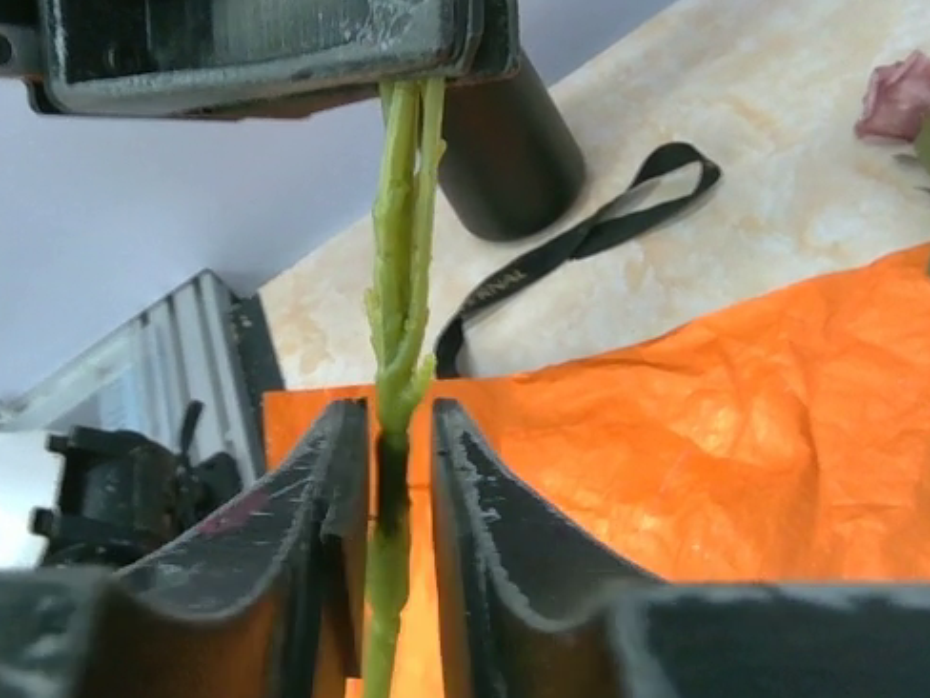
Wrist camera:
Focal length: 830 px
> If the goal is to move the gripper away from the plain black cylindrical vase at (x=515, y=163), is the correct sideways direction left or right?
left
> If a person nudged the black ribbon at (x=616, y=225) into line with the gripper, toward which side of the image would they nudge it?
left
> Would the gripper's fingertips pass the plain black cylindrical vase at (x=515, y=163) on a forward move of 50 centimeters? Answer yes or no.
Yes.
